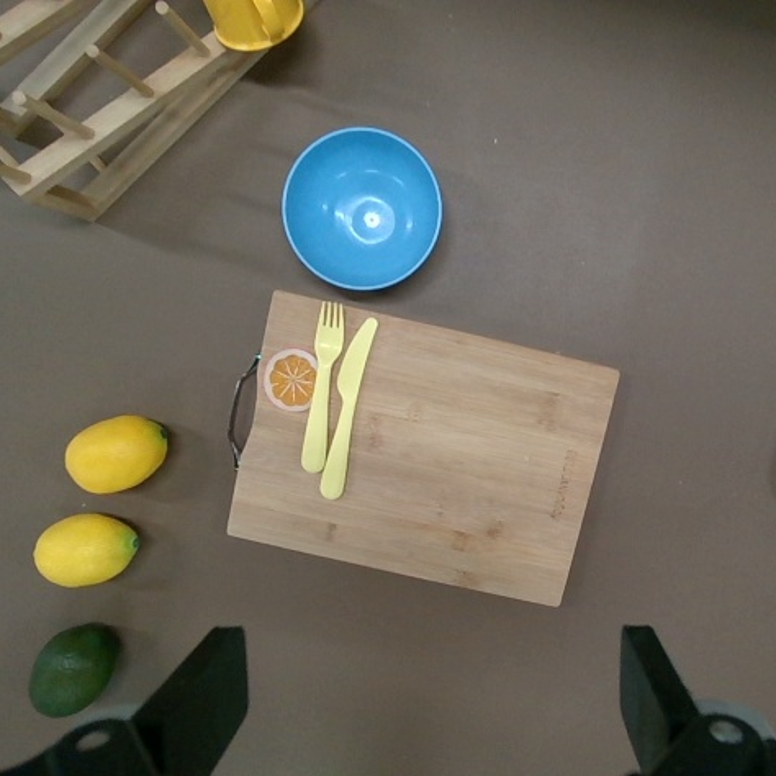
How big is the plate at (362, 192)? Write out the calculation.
True size ~ 13.4 cm
Opposite edges: (361, 128), (361, 288)
Size in pixels = 288 - 128 = 160 px
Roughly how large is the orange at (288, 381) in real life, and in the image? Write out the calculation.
True size ~ 5.8 cm
Opposite edges: (282, 409), (297, 348)
Size in pixels = sqrt((297 - 282)**2 + (409 - 348)**2) = 63 px
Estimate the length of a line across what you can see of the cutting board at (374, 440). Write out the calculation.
True size ~ 32.4 cm
Opposite edges: (254, 413), (590, 490)
Size in pixels = sqrt((590 - 254)**2 + (490 - 413)**2) = 345 px
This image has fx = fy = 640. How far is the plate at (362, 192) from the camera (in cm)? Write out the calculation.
Depth = focal length * true size / size in pixels = 640 * 13.4 / 160 = 53.6 cm
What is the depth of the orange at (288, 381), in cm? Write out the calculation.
Depth = focal length * true size / size in pixels = 640 * 5.8 / 63 = 58.9 cm
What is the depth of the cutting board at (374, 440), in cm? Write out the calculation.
Depth = focal length * true size / size in pixels = 640 * 32.4 / 345 = 60.1 cm
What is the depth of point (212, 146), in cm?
57.7
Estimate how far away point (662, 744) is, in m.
0.114
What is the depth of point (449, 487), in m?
0.600
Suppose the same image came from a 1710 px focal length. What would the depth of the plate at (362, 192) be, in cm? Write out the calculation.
Depth = focal length * true size / size in pixels = 1710 * 13.4 / 160 = 143.2 cm
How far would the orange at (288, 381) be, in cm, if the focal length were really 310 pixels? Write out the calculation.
Depth = focal length * true size / size in pixels = 310 * 5.8 / 63 = 28.5 cm
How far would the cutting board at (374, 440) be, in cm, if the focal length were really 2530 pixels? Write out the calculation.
Depth = focal length * true size / size in pixels = 2530 * 32.4 / 345 = 237.6 cm
